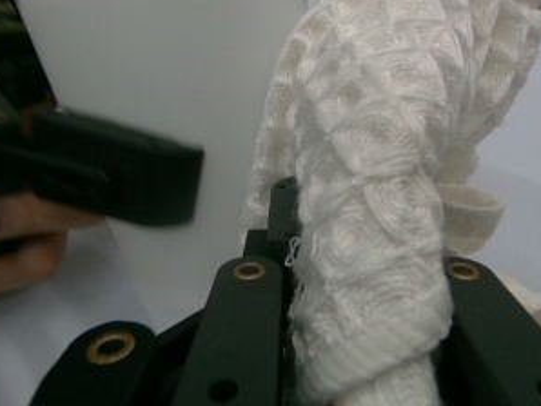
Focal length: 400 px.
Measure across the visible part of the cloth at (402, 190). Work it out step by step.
True span ≈ 6.8 cm
Edge pixels: (254, 157), (500, 213)
Span in the image = √((500 − 254)² + (213 − 157)²) = 252 px
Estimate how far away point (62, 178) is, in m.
0.10
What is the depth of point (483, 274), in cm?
7.8
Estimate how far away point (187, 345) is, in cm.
7.2
